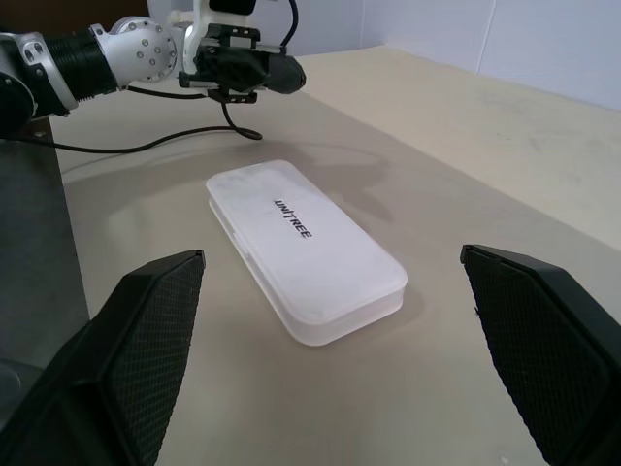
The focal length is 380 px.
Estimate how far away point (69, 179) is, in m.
0.41
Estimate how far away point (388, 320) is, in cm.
26.1
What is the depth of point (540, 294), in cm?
7.0
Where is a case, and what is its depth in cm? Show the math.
Location: (305, 247)
Opposite edges: (253, 276), (348, 216)
Size in pixels = √((348 - 253)² + (276 - 216)²) = 112 px
Actual size ≈ 9.4 cm
Distance from the camera = focal length × actual size / size in pixels = 380 × 9.4 / 112 = 31.9 cm
